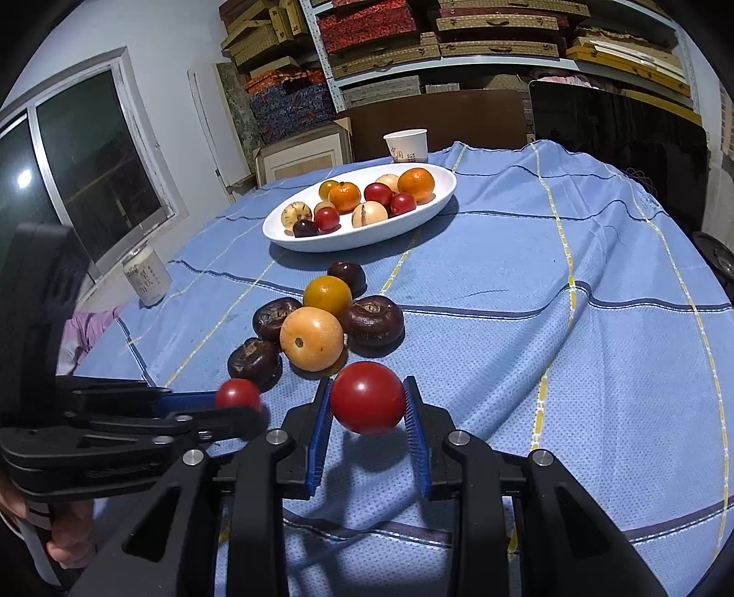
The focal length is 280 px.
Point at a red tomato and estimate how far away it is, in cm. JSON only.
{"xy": [368, 397], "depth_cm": 10.0}
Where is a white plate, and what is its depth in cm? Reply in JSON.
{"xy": [347, 237], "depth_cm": 25.7}
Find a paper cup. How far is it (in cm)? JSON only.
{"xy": [408, 146], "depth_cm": 39.2}
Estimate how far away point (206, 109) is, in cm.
108.3
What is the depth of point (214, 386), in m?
0.201
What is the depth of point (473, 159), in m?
0.460
